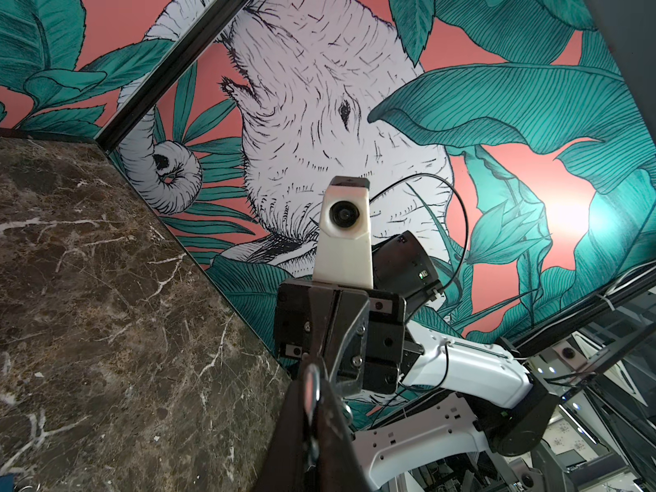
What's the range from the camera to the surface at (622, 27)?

535 millimetres

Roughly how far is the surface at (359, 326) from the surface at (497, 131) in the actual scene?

618 millimetres

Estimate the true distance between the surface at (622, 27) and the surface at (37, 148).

1067 millimetres

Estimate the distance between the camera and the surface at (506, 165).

637 millimetres

